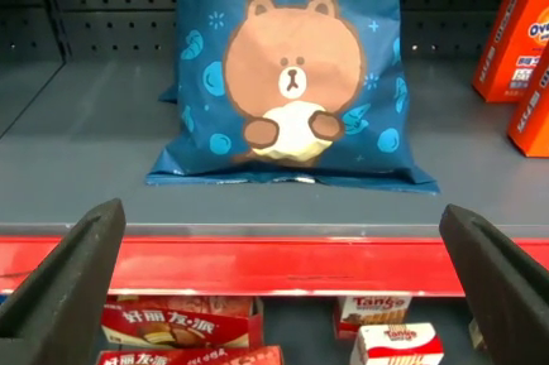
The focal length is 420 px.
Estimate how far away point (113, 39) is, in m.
0.473
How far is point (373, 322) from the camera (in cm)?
64.3
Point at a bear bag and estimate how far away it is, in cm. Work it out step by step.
Pixel: (289, 87)
Edge pixels: (176, 89), (409, 96)
Span in pixels = √((409 − 176)² + (96 − 89)²) = 233 px
Physical span ≈ 15.9 cm
Depth = focal length × physical span / span in pixels = 420 × 15.9 / 233 = 28.7 cm
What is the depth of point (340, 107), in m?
0.266
